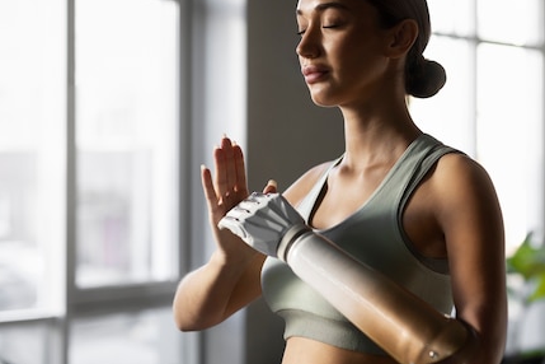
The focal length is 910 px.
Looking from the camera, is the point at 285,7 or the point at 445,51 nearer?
the point at 285,7

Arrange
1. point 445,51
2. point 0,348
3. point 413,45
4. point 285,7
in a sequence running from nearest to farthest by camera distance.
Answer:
1. point 413,45
2. point 285,7
3. point 0,348
4. point 445,51

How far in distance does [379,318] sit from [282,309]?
0.85 ft

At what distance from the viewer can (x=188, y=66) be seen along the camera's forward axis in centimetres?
410

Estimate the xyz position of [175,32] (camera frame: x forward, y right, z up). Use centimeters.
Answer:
(405, -43, 66)

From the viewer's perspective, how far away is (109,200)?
4.05 meters

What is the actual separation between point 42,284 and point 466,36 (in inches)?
104

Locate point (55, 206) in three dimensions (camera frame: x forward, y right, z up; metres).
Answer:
(3.84, -0.90, -0.10)

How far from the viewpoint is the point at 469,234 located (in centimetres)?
120

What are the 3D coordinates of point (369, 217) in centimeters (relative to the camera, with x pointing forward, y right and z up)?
(129, 14, -5)

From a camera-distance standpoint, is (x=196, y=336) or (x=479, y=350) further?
(x=196, y=336)

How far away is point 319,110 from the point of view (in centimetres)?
233

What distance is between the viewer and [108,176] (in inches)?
160

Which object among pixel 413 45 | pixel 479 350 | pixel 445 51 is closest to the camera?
pixel 479 350

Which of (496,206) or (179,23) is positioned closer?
(496,206)

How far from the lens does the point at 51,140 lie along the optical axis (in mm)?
3848

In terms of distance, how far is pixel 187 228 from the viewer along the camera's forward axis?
165 inches

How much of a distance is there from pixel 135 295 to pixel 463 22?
2323 mm

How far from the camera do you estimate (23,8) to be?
3.75 metres

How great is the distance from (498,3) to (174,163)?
2.40 metres

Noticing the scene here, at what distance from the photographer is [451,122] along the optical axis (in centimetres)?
482

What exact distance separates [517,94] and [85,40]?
2914 mm

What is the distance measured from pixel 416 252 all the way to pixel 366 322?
0.51 ft
